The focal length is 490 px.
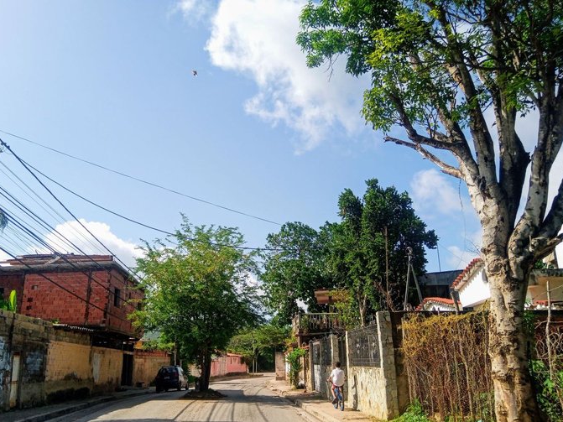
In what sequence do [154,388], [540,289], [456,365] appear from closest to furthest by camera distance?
[456,365], [540,289], [154,388]

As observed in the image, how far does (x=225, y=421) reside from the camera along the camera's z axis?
14171 mm

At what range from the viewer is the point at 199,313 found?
2400 centimetres

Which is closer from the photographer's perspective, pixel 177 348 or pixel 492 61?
pixel 492 61

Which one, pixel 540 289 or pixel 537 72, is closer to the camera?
pixel 537 72

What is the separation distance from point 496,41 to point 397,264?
21.8m

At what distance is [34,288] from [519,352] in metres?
28.7

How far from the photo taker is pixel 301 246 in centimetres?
4468

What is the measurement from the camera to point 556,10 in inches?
345

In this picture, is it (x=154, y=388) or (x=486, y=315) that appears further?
(x=154, y=388)

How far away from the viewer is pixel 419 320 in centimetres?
1221

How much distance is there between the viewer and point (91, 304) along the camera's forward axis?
28485 millimetres

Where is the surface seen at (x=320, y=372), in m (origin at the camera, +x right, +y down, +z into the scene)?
(1.96, 8.06, 24.70)

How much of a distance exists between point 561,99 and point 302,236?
1453 inches

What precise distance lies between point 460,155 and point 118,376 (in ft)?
91.5

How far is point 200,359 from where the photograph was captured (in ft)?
83.8

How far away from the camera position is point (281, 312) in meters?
43.8

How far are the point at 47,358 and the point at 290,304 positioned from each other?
26334 mm

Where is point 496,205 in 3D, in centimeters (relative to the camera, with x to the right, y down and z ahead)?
(375, -10, 874)

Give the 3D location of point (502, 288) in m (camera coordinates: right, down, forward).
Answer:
(3.63, 1.27, 8.24)

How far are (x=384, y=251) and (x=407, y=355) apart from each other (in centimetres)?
1727

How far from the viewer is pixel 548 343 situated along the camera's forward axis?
25.5 feet

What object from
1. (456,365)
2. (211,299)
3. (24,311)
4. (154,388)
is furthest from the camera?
(154,388)
